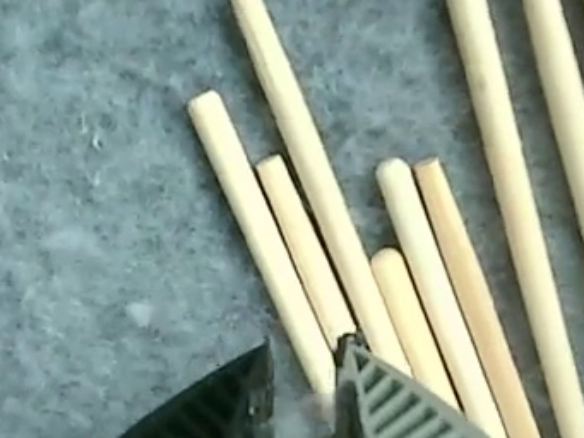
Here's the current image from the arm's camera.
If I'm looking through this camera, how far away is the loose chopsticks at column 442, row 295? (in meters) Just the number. 0.136
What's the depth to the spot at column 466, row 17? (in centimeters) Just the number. 12.4
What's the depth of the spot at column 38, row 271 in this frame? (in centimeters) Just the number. 13.8
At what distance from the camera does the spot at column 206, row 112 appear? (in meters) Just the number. 0.127
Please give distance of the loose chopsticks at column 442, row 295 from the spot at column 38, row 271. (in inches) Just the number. 2.8
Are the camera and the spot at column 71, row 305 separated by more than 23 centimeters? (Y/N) N
